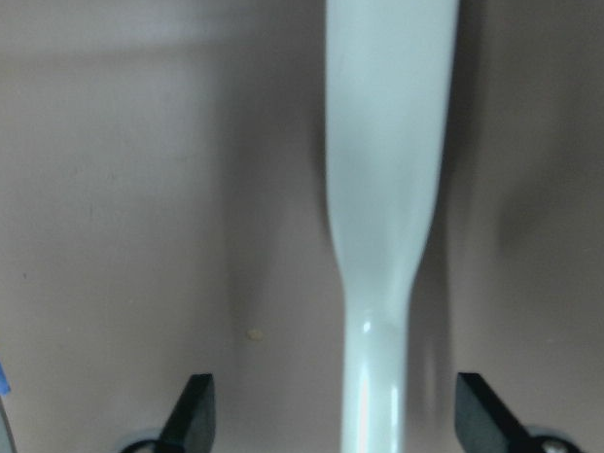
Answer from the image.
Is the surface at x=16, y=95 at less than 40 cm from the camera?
Yes.
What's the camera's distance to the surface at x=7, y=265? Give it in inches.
Its depth is about 9.7 in.
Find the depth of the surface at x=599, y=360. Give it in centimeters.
Depth: 22.3 cm.
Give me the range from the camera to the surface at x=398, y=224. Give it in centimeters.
Looks like 18.5 cm.
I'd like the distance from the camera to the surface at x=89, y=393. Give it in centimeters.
27.0 cm.
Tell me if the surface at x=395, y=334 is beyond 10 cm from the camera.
Yes.
